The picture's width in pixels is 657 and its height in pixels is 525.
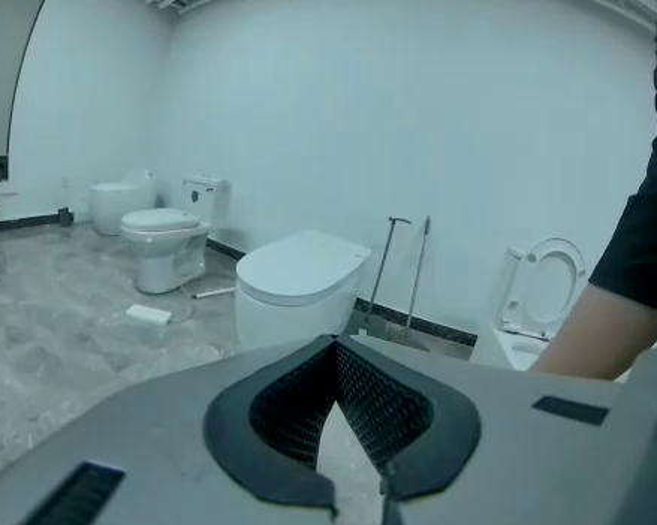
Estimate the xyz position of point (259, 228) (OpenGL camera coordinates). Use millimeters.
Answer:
(-516, 250, -1634)

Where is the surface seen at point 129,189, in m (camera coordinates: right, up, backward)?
(-1.732, 0.573, -1.511)

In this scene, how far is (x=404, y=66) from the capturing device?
3.238ft

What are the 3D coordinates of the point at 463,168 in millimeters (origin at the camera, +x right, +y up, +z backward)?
(752, 502, -1067)

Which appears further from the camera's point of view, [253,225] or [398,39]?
[253,225]

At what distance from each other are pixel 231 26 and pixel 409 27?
155.0 cm

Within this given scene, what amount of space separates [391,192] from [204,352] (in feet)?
4.132

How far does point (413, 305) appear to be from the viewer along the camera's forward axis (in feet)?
4.538

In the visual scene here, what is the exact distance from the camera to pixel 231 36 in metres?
1.265

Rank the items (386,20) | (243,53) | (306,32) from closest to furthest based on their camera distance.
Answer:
(386,20), (306,32), (243,53)

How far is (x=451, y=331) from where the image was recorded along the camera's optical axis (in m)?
1.322

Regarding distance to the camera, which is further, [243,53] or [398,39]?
[243,53]

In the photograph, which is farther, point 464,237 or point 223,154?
point 223,154

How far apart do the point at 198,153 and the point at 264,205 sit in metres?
0.874

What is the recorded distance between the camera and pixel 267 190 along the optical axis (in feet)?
5.008

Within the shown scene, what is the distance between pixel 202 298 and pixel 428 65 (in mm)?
1913

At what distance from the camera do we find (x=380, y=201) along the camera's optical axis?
4.200 feet

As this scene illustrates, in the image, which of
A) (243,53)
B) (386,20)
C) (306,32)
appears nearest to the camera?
(386,20)

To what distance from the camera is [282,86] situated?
4.157 feet

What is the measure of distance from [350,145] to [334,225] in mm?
509

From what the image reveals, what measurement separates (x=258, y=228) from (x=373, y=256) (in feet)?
2.859

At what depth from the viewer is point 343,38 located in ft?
3.388

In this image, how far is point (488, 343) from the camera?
0.817 metres
